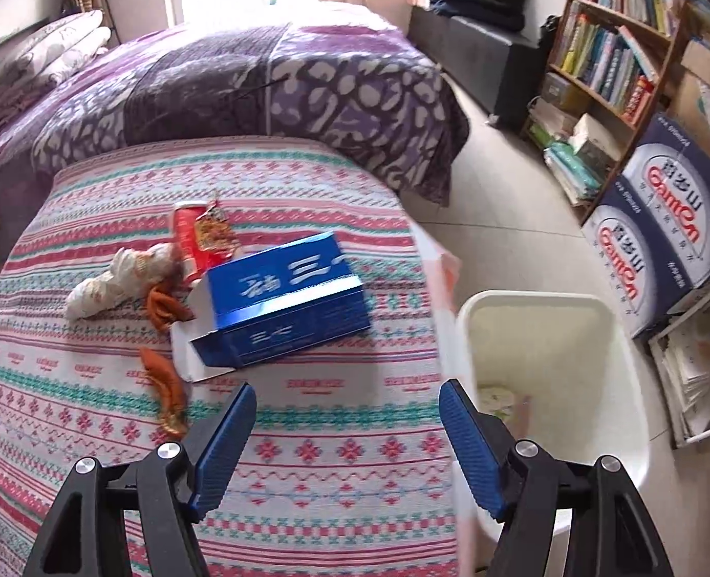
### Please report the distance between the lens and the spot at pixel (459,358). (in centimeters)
About 23.2 centimeters.

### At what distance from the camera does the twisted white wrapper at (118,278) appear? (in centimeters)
Looks like 21.4 centimeters.

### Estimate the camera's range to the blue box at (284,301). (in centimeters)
I'd estimate 20.9 centimeters.

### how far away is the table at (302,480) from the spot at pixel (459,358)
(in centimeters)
Roughly 14.6 centimeters in a straight line.

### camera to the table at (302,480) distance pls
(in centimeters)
Maybe 17.7 centimeters.

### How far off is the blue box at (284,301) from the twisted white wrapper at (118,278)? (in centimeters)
roughly 15.5 centimeters

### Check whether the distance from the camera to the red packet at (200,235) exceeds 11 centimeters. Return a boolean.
True

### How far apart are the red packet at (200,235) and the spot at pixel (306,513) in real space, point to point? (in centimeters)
The distance is about 21.5 centimeters.

